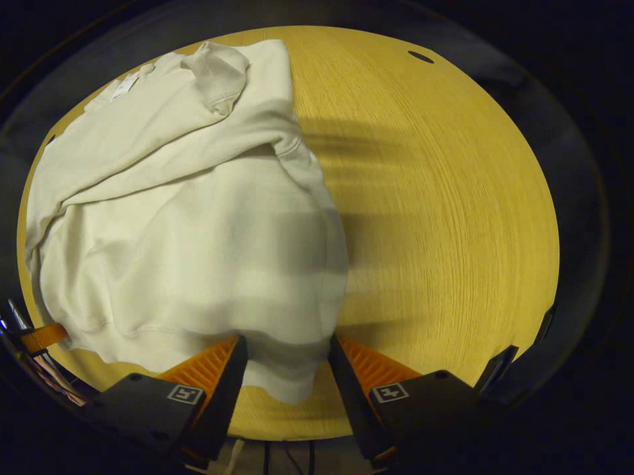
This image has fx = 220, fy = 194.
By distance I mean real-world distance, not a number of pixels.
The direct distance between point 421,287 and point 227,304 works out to 0.140m.
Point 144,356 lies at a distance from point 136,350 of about 0.009m.
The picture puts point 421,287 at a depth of 0.145m.
